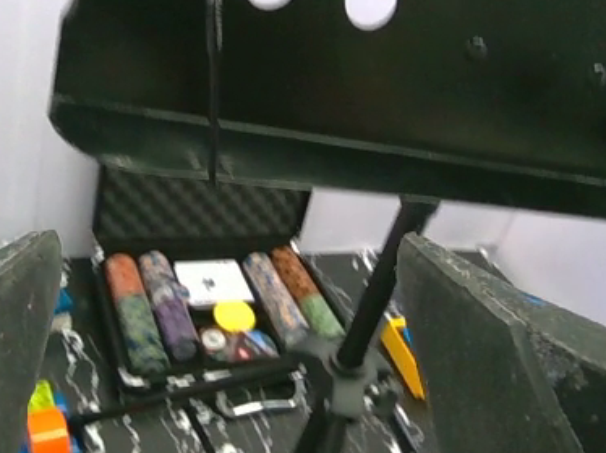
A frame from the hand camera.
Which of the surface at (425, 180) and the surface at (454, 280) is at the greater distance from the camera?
surface at (425, 180)
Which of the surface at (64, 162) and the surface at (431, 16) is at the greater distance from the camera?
surface at (64, 162)
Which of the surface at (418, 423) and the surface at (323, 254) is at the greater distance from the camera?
surface at (323, 254)
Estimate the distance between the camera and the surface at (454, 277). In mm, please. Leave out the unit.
118
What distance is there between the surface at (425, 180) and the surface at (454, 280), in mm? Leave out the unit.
159
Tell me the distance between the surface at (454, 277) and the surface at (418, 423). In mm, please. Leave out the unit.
700
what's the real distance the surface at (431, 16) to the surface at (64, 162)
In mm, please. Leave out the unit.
595
